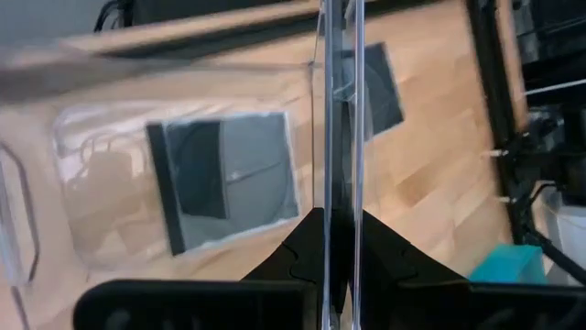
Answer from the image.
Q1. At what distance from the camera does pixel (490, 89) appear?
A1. 0.589 meters

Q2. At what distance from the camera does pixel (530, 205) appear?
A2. 0.654 meters

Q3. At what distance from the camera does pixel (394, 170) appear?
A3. 0.450 meters

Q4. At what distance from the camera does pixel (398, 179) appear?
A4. 0.455 meters

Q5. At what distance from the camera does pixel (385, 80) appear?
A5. 0.434 meters

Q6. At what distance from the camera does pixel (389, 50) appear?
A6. 0.442 meters

